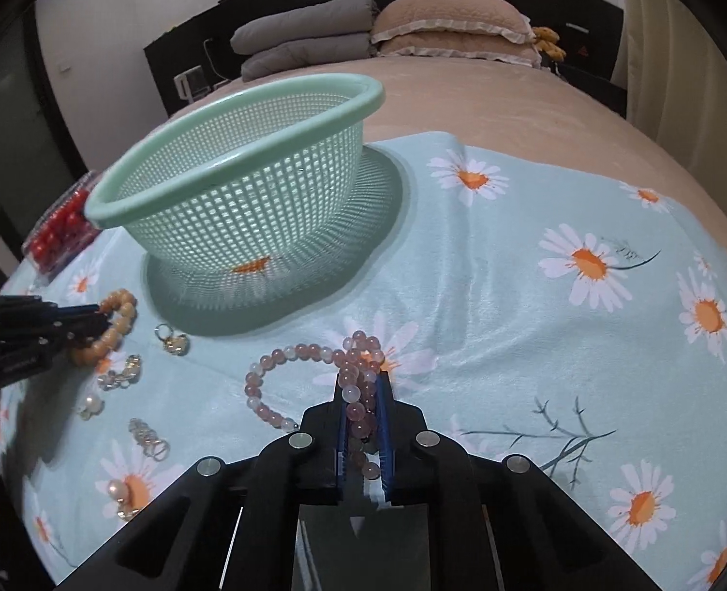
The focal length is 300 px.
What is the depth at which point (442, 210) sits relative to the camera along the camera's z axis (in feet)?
0.561

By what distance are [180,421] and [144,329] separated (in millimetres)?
77

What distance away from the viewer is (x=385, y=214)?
17.8 centimetres

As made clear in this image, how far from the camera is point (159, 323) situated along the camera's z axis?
154mm

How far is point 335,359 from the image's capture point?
0.128 metres

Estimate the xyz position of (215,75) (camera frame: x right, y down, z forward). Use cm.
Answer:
(-90.7, -139.6, 131.0)

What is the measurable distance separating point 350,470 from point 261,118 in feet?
0.937

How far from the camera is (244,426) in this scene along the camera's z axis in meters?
0.111

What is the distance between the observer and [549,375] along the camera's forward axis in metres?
0.105

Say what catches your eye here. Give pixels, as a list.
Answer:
- pink bracelet (259, 369)

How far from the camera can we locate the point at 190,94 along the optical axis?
4.028ft

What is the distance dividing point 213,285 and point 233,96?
0.192 meters

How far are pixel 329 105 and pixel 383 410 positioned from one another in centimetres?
23.0

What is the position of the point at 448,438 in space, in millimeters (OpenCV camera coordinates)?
(24, 40, 75)

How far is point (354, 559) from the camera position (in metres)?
0.072

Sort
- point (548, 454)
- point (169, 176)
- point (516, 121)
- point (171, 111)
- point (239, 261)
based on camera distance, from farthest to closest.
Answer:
point (171, 111) → point (516, 121) → point (169, 176) → point (239, 261) → point (548, 454)

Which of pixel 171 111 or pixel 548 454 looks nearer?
pixel 548 454

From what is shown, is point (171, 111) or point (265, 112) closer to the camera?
point (265, 112)
